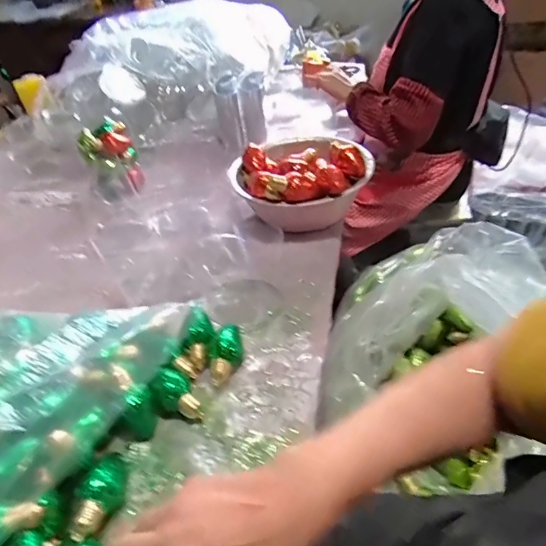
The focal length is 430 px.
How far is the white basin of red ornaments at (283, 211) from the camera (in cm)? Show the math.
Edges: (229, 180), (374, 163)
Physical size ~ 30.0 cm
Size in the image = sqrt((374 - 229)**2 + (180 - 163)**2) = 146 px
Distance = focal length * physical size / size in the image = 430 * 30.0 / 146 = 88.4 cm
